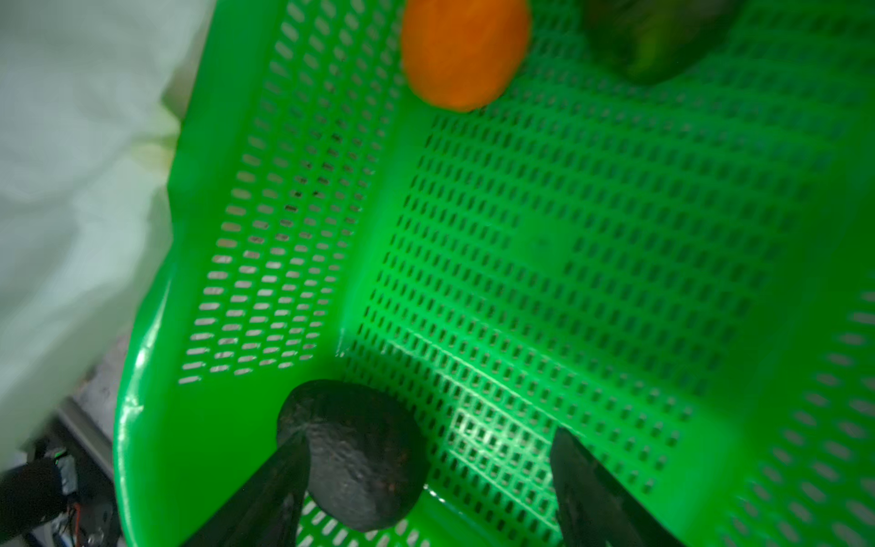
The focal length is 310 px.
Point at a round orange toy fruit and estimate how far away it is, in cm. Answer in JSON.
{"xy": [463, 38], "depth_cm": 12.8}
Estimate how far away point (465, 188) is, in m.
0.170
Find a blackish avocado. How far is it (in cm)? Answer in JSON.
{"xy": [369, 460], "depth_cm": 13.7}
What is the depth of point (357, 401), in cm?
15.6
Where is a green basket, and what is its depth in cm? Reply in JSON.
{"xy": [594, 255], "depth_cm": 14.5}
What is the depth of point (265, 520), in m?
0.069
